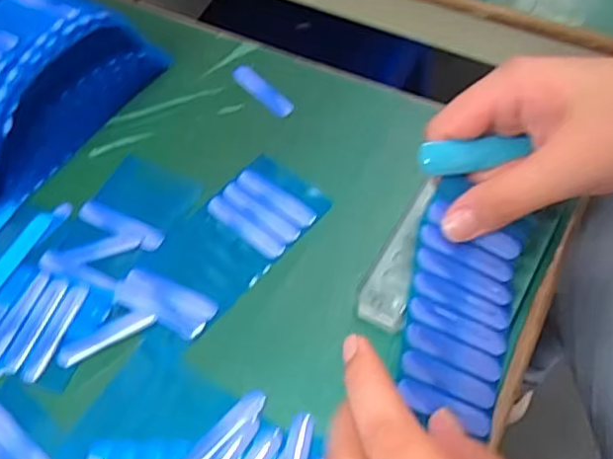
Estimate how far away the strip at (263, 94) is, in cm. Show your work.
Opposite edges: (235, 68), (290, 114)
Physical span ≈ 4.5 cm
Span in pixels = √((290 − 235)² + (114 − 68)²) = 72 px
Focal length ≈ 610 px
Depth = focal length × physical span ÷ span in pixels = 610 × 4.5 ÷ 72 = 38.1 cm
